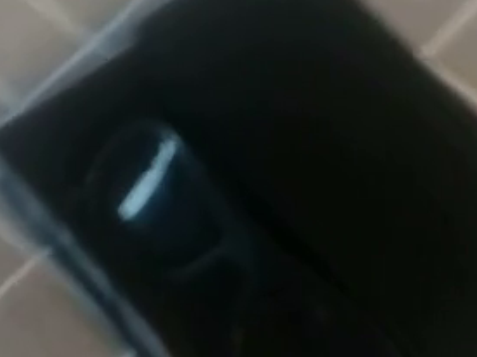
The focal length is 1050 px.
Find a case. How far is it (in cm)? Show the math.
Position in the image: (424, 181)
Edges: (138, 353), (457, 97)
Span in pixels = √((457 - 138)² + (353 - 97)²) = 409 px
Real span ≈ 13.3 cm
Distance = focal length · real span / span in pixels = 1050 · 13.3 / 409 = 34.1 cm
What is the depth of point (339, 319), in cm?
31.7
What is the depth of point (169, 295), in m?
0.322
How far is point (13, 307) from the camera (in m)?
0.357
